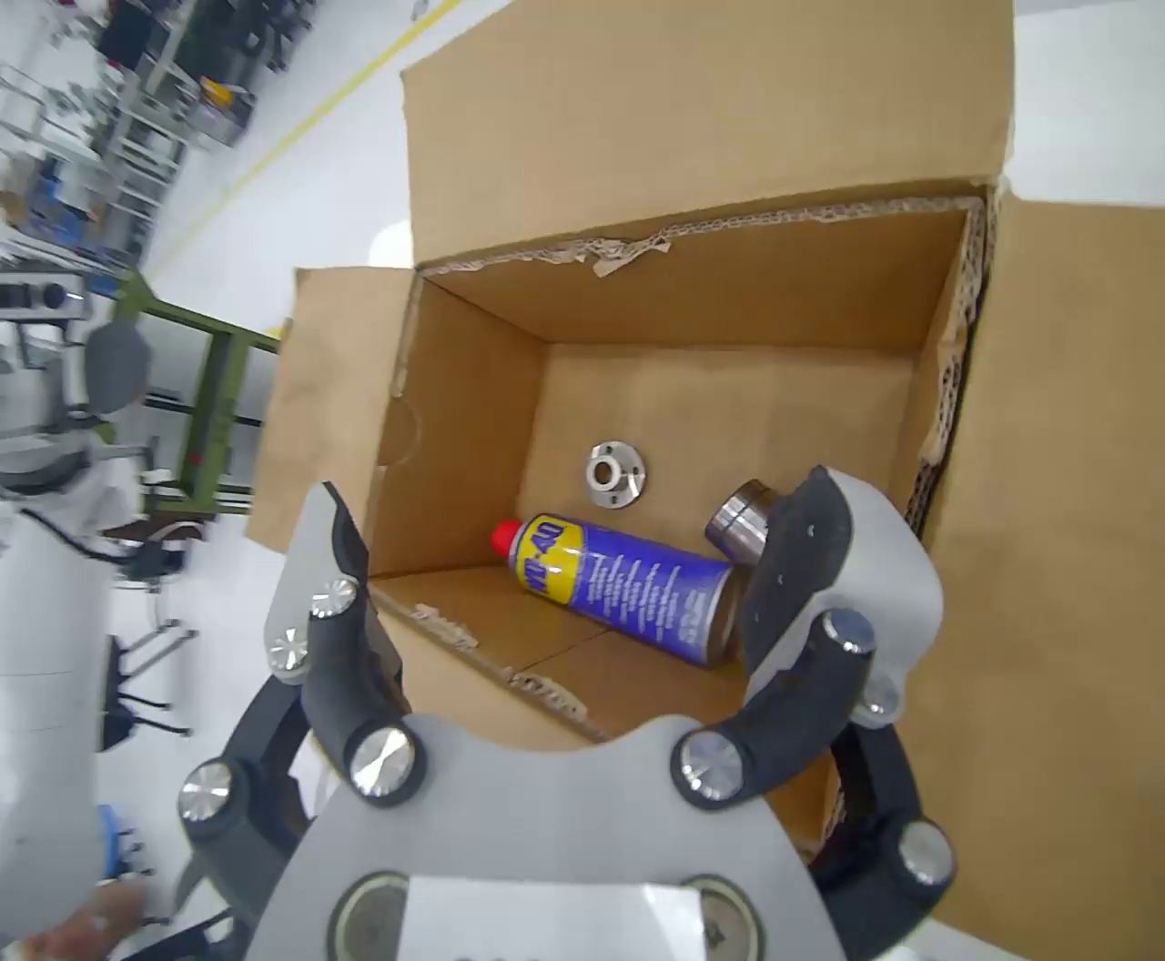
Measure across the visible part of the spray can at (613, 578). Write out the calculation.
True size ≈ 6.4 cm
Edge pixels: (602, 623), (626, 534)
Size in the image = √((626 - 602)² + (623 - 534)²) = 92 px
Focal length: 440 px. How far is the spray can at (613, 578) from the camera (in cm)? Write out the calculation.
Depth = focal length × true size / size in the image = 440 × 6.4 / 92 = 30.6 cm
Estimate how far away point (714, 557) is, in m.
0.317
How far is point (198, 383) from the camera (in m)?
1.383
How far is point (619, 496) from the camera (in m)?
0.358
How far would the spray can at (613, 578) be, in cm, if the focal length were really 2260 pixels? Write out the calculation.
Depth = focal length × true size / size in the image = 2260 × 6.4 / 92 = 157.2 cm
